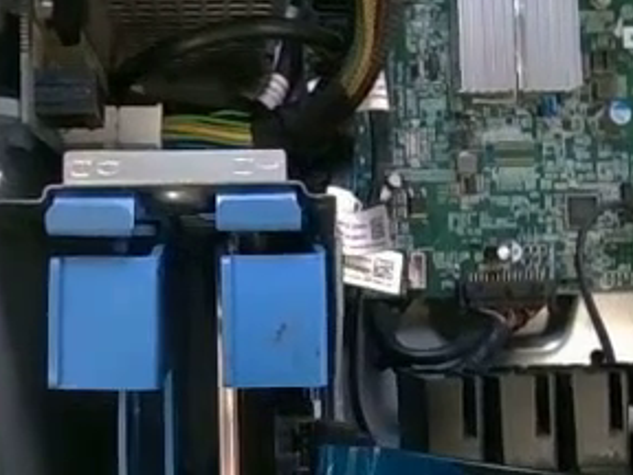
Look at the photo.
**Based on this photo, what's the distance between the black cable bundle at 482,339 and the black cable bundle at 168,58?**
approximately 5.9 in

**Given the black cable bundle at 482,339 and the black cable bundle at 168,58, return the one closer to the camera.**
the black cable bundle at 168,58

